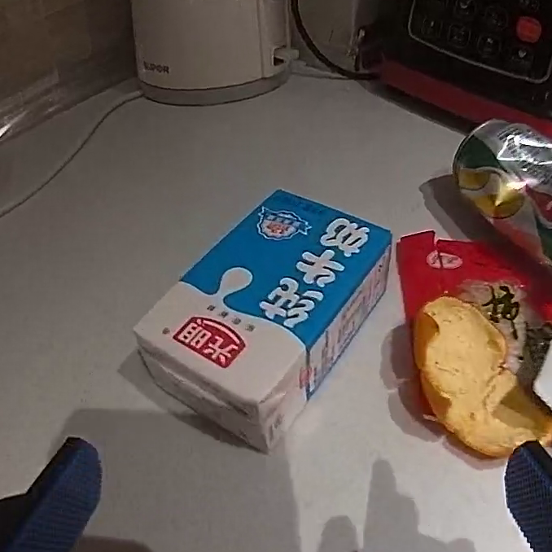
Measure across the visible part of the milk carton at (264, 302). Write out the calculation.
Real size ≈ 11.1 cm
Edges: (190, 410), (331, 207)
Size in pixels = √((331 − 190)² + (410 − 207)²) = 247 px
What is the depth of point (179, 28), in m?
0.355
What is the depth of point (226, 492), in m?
0.187
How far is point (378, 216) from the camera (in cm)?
29.9
